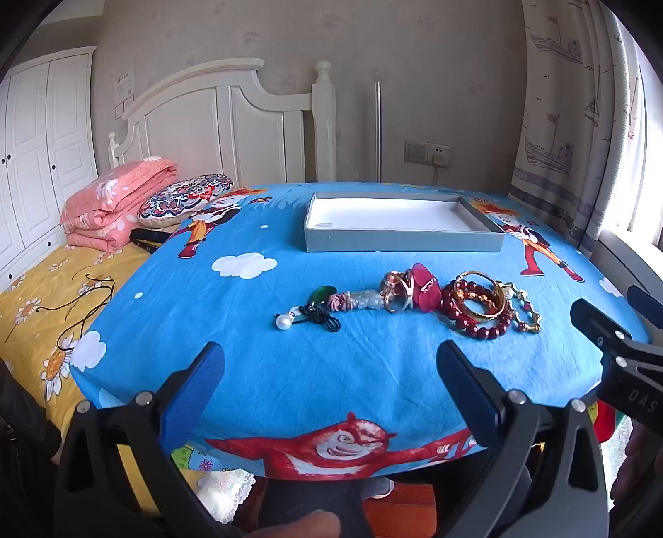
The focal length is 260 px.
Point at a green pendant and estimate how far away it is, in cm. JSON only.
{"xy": [323, 292], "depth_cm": 26.0}
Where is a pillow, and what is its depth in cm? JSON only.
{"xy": [166, 208], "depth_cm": 66.9}
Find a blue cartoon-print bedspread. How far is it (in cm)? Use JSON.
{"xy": [309, 402], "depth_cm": 16.4}
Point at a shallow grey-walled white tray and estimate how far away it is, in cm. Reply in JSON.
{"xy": [342, 221], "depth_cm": 41.2}
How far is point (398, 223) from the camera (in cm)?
40.6
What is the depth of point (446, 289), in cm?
24.3
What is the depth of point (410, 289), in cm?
22.0
